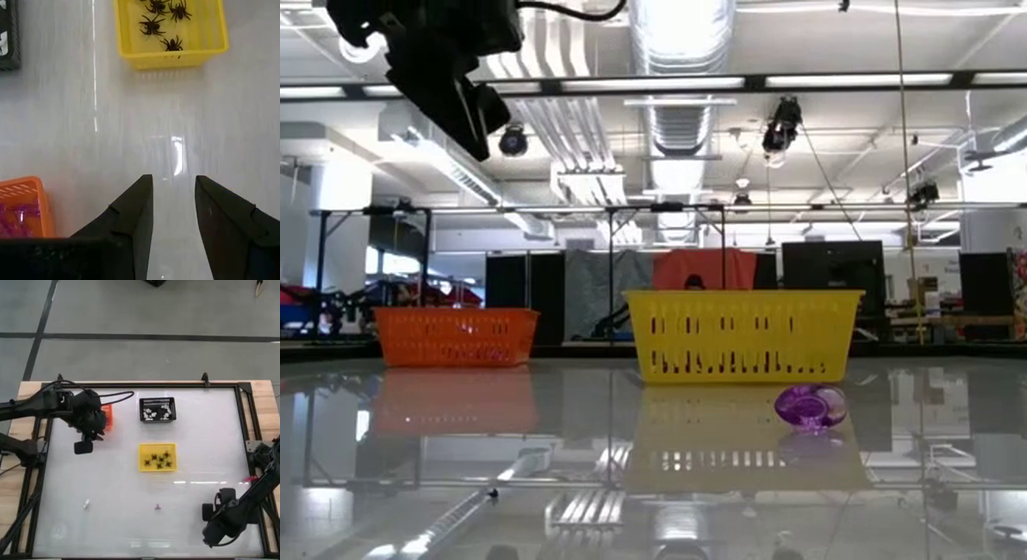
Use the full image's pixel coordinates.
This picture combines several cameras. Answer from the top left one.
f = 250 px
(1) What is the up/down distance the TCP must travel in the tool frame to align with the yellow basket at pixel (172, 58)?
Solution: up: 4.9 centimetres
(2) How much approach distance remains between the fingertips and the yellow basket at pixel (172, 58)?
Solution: approx. 18.3 centimetres
